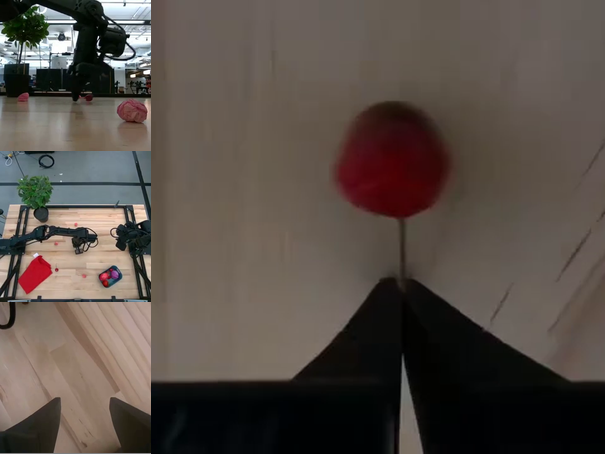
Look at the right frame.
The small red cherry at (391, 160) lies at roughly 0.08m from the camera.
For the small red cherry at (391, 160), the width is 0.02m.
